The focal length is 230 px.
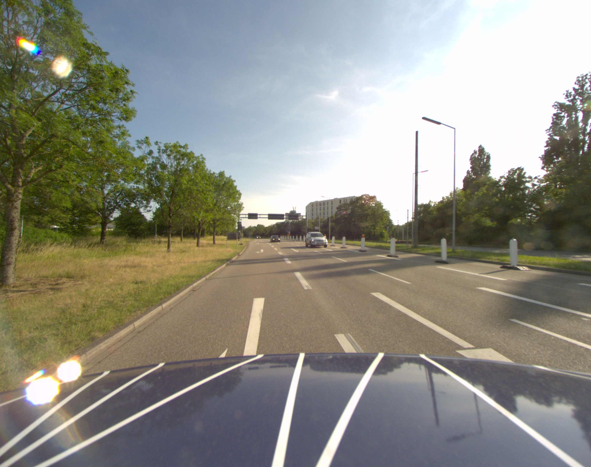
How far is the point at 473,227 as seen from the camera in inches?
1499

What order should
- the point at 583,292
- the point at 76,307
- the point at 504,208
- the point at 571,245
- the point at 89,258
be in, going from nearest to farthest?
the point at 76,307
the point at 583,292
the point at 89,258
the point at 571,245
the point at 504,208

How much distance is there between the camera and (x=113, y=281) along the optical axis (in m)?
8.63

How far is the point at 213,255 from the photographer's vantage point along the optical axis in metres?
17.5

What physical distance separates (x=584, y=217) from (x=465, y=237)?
40.3 ft

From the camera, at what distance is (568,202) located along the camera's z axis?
23.9m

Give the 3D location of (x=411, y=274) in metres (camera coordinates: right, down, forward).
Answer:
(4.80, 1.68, 9.45)

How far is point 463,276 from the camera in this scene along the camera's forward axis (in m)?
8.83

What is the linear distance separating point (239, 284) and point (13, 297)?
603cm

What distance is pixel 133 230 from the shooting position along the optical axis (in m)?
47.7

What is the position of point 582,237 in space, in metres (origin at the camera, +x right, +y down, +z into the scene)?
(29.36, 0.46, 22.96)

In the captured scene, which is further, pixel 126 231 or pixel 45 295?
pixel 126 231

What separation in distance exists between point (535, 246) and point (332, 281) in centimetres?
3135

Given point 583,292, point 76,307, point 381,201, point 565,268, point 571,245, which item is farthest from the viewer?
point 381,201

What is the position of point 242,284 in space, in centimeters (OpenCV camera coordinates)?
(-181, 175, 810)

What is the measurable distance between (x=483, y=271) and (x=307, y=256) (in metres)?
10.2

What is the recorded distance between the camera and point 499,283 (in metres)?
7.38

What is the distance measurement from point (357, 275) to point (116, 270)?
10.7 m

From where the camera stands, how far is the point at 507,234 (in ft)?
99.5

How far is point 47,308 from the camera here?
5.84 meters

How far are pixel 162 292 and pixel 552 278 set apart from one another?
42.5 ft

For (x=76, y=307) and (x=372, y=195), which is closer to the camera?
(x=76, y=307)

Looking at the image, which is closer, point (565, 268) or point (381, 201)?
point (565, 268)
